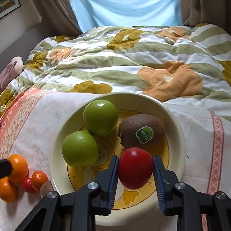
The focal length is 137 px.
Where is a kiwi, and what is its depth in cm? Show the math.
Position in the image: (141, 130)
Edges: (117, 131), (164, 130)
Size in the image = sqrt((164 - 117)^2 + (131 - 130)^2) = 47 px
Physical size ≈ 6.1 cm
Distance = focal length * physical size / size in the image = 137 * 6.1 / 47 = 17.8 cm
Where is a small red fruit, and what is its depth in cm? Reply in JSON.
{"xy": [136, 167], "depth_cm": 10.2}
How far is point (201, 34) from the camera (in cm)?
66.6
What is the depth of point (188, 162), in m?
0.18
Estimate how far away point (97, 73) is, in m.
0.65
